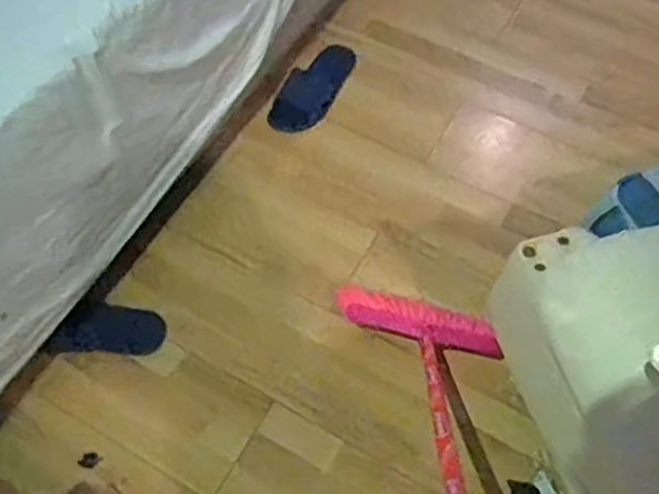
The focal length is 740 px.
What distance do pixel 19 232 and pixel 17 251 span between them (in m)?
0.032

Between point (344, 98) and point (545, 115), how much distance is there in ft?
1.418

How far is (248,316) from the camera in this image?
1394 mm

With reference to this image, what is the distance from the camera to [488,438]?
126.4 cm

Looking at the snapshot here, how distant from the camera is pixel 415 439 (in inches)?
49.18

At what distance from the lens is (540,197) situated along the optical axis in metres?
1.548

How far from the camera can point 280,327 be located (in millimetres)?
1359

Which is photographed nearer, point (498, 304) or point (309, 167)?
point (498, 304)

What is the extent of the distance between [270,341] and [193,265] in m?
0.228

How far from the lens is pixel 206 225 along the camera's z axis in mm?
1453

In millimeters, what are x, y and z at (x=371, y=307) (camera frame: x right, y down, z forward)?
(74, 107, 1291)

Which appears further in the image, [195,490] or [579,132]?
[579,132]

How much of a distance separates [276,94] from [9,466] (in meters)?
0.884

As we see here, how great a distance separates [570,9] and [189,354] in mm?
1228

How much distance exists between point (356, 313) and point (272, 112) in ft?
1.728

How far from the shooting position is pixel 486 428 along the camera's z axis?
1.275 metres

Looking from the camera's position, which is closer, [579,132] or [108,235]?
[108,235]

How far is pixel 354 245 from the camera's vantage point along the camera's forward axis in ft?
4.808

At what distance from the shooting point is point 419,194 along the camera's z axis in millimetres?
1552

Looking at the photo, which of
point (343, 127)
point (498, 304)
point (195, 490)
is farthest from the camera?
point (343, 127)

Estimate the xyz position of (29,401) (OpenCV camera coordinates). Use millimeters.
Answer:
(-531, 274, 1299)

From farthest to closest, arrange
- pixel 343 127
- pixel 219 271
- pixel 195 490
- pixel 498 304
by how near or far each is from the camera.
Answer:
pixel 343 127 > pixel 219 271 > pixel 195 490 > pixel 498 304

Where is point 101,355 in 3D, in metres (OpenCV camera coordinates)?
(-0.421, 0.200, 1.357)
